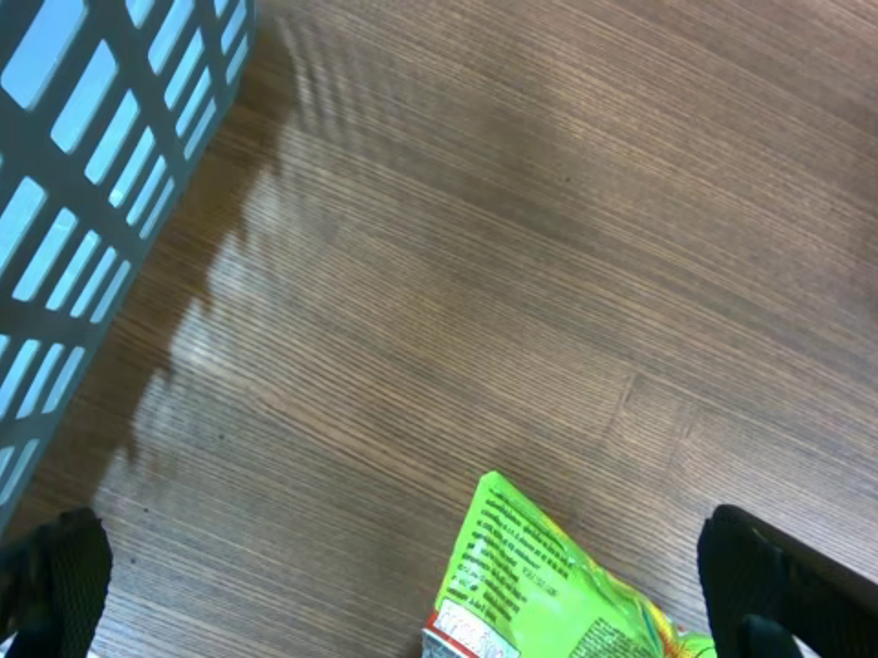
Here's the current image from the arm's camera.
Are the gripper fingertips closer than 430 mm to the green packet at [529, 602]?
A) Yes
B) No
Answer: A
